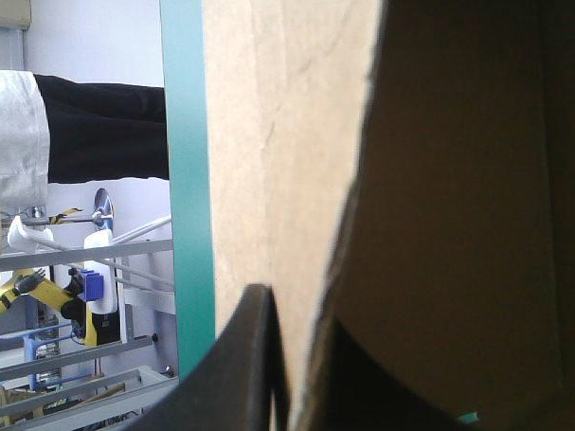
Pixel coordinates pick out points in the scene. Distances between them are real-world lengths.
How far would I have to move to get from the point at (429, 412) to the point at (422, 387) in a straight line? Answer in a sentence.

The point at (429, 412) and the point at (422, 387) are 13.8 centimetres apart.

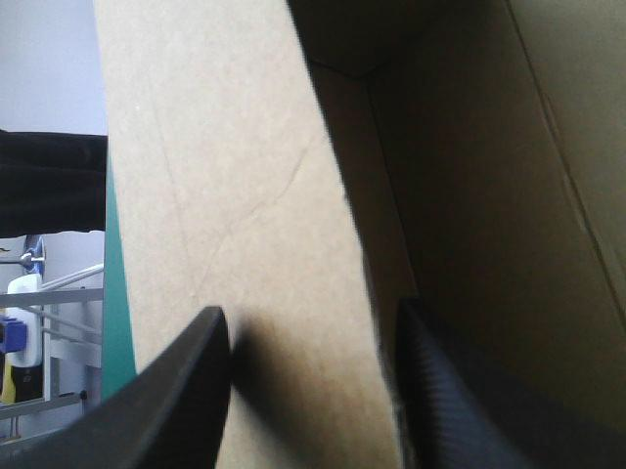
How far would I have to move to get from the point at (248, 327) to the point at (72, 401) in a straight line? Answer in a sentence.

The point at (248, 327) and the point at (72, 401) are 290.0 centimetres apart.

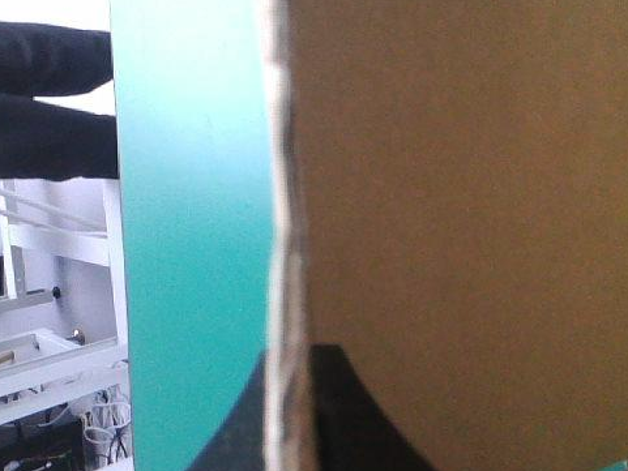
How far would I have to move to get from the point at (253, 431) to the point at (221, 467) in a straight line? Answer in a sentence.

The point at (253, 431) and the point at (221, 467) are 0.9 centimetres apart.

